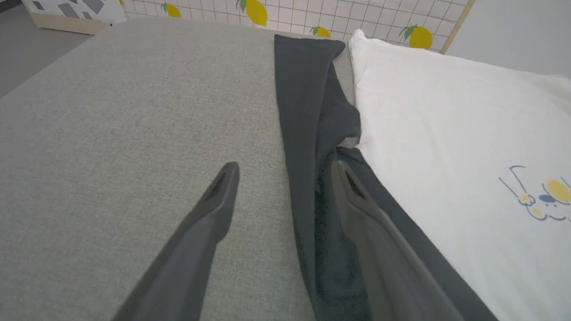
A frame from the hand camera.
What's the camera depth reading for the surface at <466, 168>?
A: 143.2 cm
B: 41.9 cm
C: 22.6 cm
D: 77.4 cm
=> C
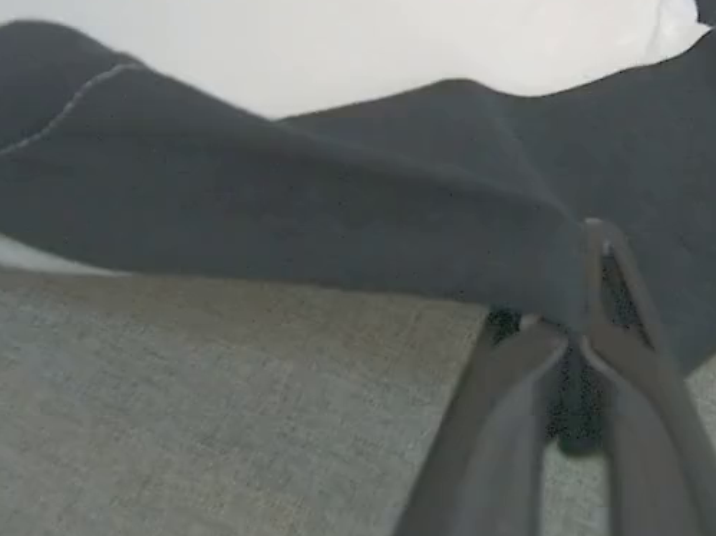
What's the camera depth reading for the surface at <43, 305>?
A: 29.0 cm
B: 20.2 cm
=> B
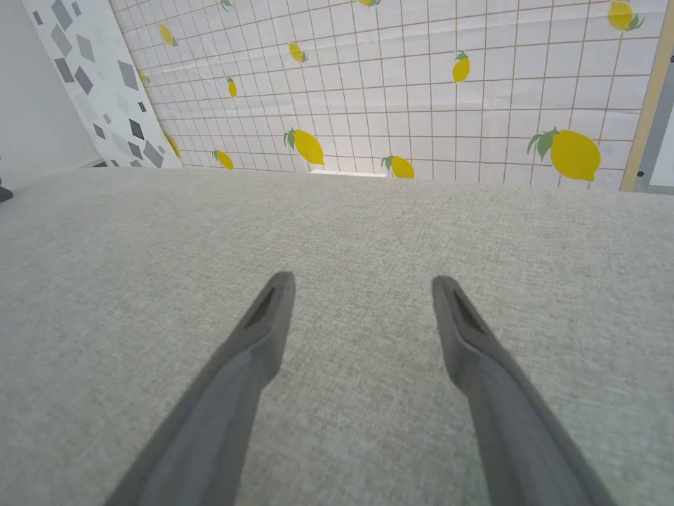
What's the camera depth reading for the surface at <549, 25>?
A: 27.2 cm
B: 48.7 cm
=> B
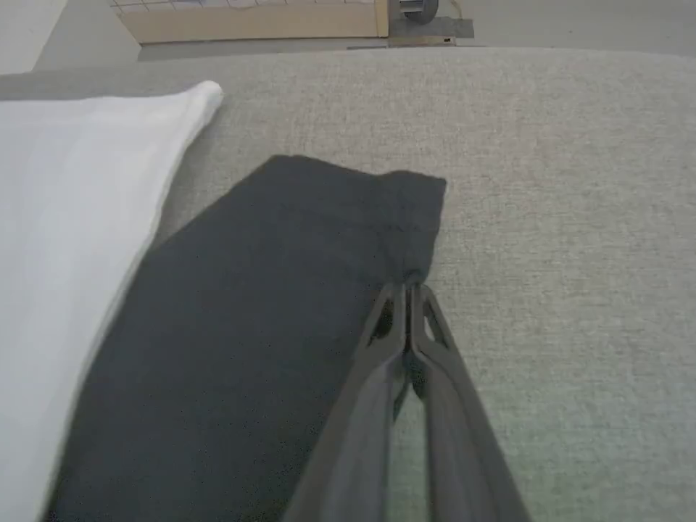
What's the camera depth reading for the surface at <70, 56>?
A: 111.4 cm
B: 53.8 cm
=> B
